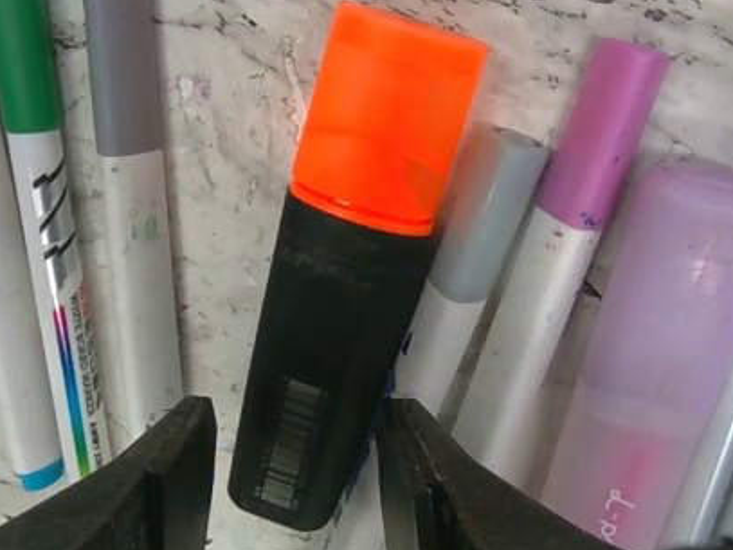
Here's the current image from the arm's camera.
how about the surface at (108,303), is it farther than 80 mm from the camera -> Yep.
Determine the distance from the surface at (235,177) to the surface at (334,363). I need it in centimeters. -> 4.2 cm
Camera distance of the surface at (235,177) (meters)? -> The camera is 0.155 m from the surface at (235,177).
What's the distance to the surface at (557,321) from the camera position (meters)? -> That's 0.142 m.
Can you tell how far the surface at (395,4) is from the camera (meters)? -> Roughly 0.139 m.
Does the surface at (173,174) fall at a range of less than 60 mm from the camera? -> Nope.
